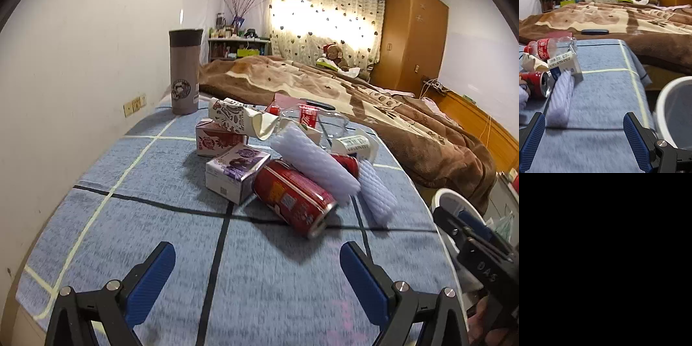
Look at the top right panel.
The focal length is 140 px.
The brown blanket at pixel (x=668, y=34) and pixel (x=581, y=27): which one is nearer to the camera?
brown blanket at pixel (x=668, y=34)
Which is at a greater distance from the camera, the dark remote at pixel (x=595, y=32) or pixel (x=602, y=21)?
pixel (x=602, y=21)
Measure how far pixel (x=676, y=11) and pixel (x=536, y=53) are from each other. (in m) Number only.
1.752
How far away does pixel (x=633, y=68) sit from the point where this was shot in m? Number only.
0.327
please estimate depth for pixel (x=676, y=11)
(in m) Number only.
1.446
Camera distance of pixel (x=565, y=78) in m? Number only.
0.245
